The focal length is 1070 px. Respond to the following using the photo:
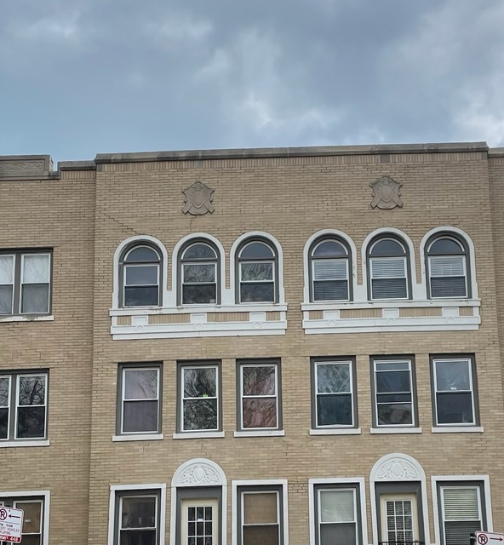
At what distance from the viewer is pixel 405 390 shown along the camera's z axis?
75.1ft

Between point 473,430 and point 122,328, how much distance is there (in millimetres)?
7895

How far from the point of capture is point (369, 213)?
2388cm

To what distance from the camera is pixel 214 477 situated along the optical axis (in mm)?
22553

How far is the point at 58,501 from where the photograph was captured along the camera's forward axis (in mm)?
23178

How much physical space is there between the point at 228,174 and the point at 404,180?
13.1ft

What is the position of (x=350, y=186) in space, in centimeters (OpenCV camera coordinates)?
(223, -196, 2410)

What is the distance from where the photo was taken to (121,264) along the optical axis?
24121 millimetres

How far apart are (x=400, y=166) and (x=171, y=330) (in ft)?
20.8

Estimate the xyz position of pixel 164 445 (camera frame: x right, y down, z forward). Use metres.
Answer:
(-1.84, 3.67, 22.86)

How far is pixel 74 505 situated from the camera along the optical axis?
2309 cm

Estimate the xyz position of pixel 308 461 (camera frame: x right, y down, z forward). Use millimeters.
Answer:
(1191, 3959, 22456)

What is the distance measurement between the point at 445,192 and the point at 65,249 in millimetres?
8721

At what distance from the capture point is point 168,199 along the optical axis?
2437cm

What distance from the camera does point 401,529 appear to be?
72.6 ft

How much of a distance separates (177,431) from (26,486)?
346 centimetres

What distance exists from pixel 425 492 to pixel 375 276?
4836 millimetres

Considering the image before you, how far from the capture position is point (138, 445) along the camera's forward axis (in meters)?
22.9
